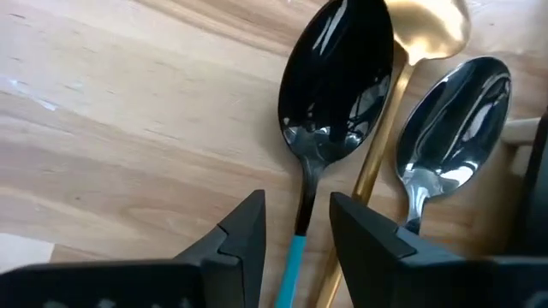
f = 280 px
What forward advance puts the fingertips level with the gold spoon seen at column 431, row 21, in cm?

2.9

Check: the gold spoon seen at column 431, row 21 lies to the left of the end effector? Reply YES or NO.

NO

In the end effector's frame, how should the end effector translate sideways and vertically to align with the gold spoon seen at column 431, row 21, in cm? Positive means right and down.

[5.2, -6.7]

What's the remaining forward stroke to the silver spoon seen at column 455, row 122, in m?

0.016

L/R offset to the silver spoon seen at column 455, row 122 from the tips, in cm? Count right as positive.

6.3

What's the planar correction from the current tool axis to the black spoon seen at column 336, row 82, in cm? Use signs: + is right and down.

[1.0, -4.4]

